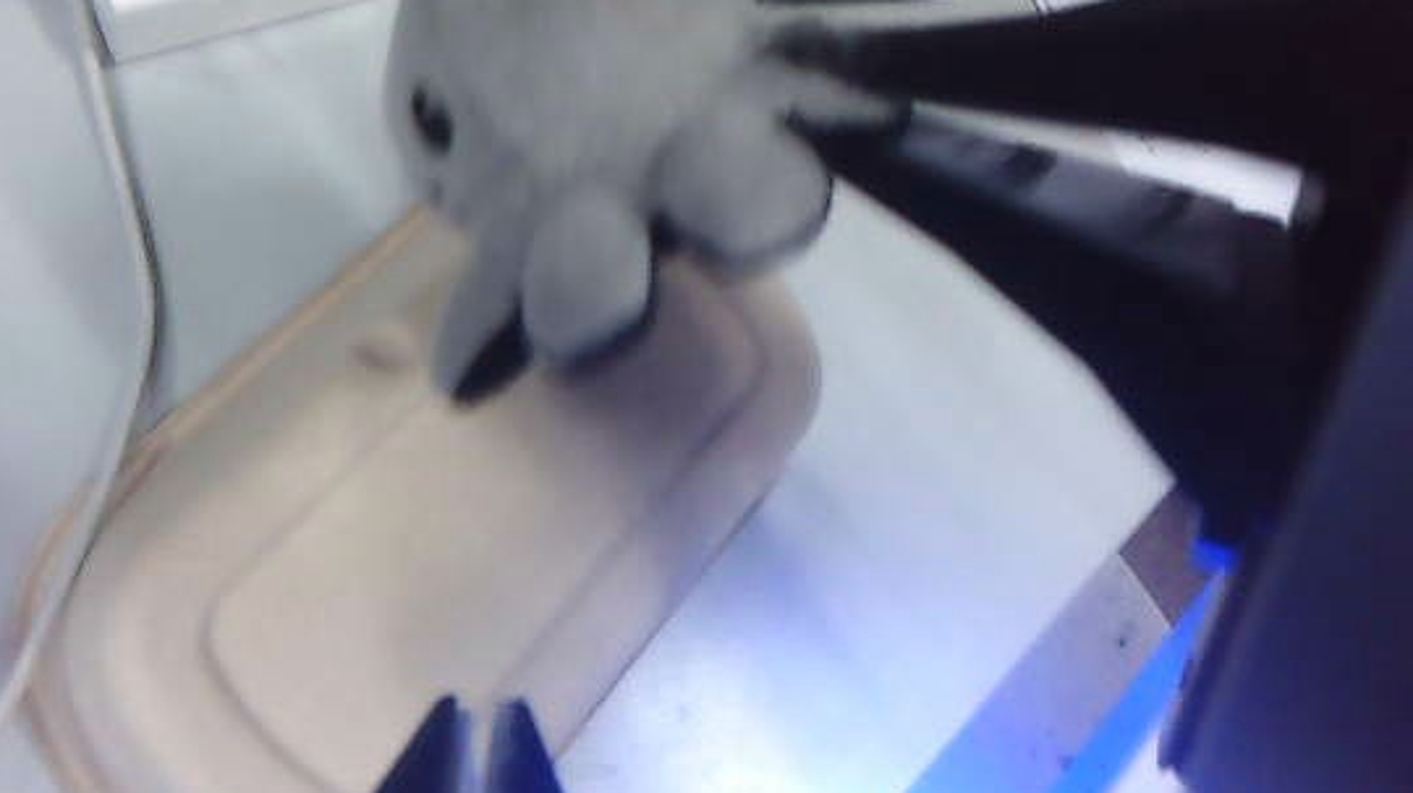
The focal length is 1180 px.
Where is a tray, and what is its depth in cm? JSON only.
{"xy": [396, 584], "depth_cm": 21.7}
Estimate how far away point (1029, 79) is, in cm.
15.9
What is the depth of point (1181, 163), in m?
0.381
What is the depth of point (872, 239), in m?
0.332
